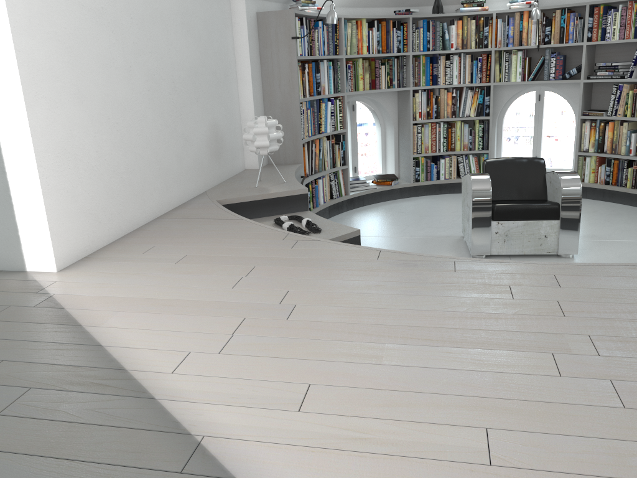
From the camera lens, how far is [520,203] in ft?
14.2

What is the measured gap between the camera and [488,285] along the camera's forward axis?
2179 millimetres

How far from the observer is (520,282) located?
2185 millimetres

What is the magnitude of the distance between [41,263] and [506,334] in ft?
6.83

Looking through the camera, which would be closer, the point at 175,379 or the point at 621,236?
the point at 175,379

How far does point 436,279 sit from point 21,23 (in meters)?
2.07

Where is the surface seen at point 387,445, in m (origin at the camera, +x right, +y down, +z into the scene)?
(0.16, 0.52, 1.30)

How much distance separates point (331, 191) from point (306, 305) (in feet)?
12.8

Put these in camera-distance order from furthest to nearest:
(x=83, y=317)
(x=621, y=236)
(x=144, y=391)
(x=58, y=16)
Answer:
(x=621, y=236)
(x=58, y=16)
(x=83, y=317)
(x=144, y=391)

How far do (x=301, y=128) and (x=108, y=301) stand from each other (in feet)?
10.5

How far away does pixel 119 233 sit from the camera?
3.09m

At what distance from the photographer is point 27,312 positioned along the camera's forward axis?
2.16m

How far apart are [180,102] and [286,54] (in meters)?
1.50

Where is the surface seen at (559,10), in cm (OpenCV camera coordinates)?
(255, -225, 584)

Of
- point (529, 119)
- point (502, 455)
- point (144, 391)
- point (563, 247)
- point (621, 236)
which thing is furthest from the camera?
point (529, 119)

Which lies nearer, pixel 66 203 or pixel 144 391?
pixel 144 391

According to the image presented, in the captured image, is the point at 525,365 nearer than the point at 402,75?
Yes

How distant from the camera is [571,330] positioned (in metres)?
1.79

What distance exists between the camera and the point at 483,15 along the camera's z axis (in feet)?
20.9

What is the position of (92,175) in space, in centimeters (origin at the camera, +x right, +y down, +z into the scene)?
(-117, -24, 285)

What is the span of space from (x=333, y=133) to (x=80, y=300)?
3.89 meters

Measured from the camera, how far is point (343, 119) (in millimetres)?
5881

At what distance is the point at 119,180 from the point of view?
308cm
